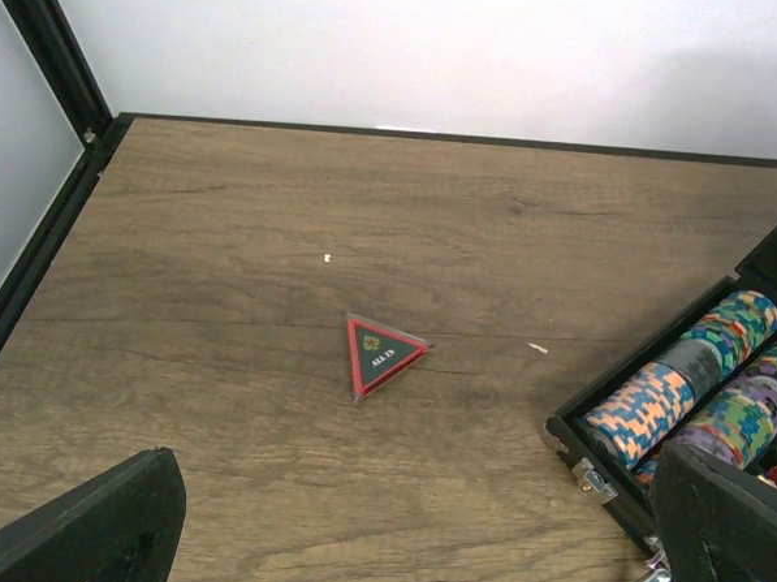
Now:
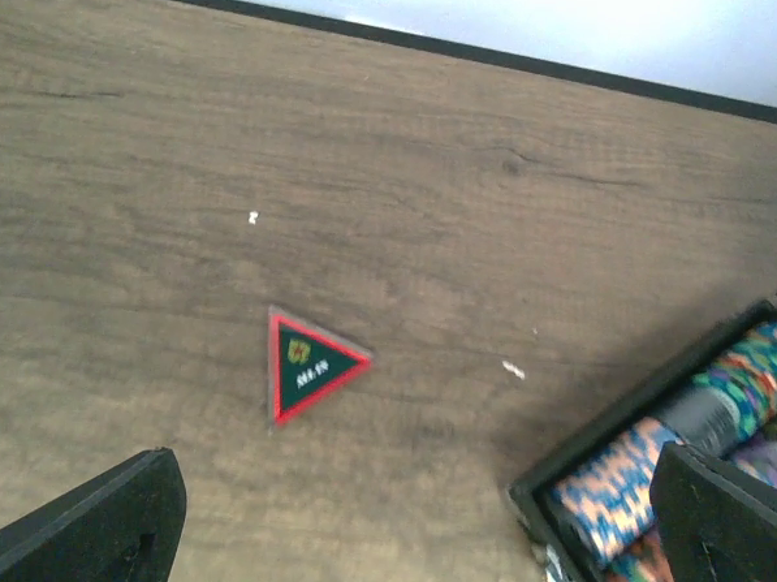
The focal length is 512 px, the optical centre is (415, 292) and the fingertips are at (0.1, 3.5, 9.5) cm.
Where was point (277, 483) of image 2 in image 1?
[365, 438]
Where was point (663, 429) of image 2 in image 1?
[660, 365]
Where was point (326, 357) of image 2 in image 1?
[392, 346]
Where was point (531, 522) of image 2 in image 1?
[568, 445]
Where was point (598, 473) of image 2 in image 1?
[613, 399]
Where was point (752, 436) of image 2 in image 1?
[735, 371]
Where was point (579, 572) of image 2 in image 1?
[611, 474]
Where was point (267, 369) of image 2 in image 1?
[349, 356]
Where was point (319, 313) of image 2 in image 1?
[383, 318]
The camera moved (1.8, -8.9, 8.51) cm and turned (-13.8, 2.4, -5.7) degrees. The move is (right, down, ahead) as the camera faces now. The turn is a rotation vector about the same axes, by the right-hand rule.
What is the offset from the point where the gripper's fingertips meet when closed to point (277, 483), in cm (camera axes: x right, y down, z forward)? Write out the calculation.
Same point in image 1: (365, 438)
Lens distortion: small
With the camera's turn undone = (365, 438) rotated by (13.8, -2.4, 5.7) degrees = (338, 305)
Disparity in y = 305 - 483 = -178 px
Pixels from centre = 305 - 292 = 13 px
Depth = (focal length * move down - pixels from centre * move ahead) / disparity = (512 * (-8.9) - 13 * 8.51) / (-178) = (-4556.8 - 110.63) / (-178) = -4667.43 / (-178) = 26.2 cm
Right of the camera = (x - centre x) * depth / focal length = (277 - 415) * 26.2 / 512 = -7.1 cm
Down from the camera = (y - centre y) * depth / focal length = (483 - 292) * 26.2 / 512 = 9.8 cm
Offset = (right, down, depth) - fingertips = (-7.1, 9.8, 26.2) - (0.1, 3.5, 9.5) = (-7.2, 6.3, 16.7) cm
Would closing now pinch that exact spot? no
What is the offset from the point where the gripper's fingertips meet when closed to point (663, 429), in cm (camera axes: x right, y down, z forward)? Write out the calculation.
Same point in image 1: (660, 365)
Lens distortion: small
With the camera's turn undone = (660, 365) rotated by (13.8, -2.4, 5.7) degrees = (630, 263)
Disparity in y = 263 - 429 = -166 px
Pixels from centre = 263 - 292 = -29 px
Depth = (focal length * move down - pixels from centre * move ahead) / disparity = (512 * (-8.9) - (-29) * 8.51) / (-166) = (-4556.8 - (-246.79)) / (-166) = -4310.01 / (-166) = 26.0 cm
Right of the camera = (x - centre x) * depth / focal length = (663 - 415) * 26.0 / 512 = 12.6 cm
Down from the camera = (y - centre y) * depth / focal length = (429 - 292) * 26.0 / 512 = 7.0 cm
Offset = (right, down, depth) - fingertips = (12.6, 7.0, 26.0) - (0.1, 3.5, 9.5) = (12.5, 3.5, 16.5) cm
Would closing now pinch that exact spot? no
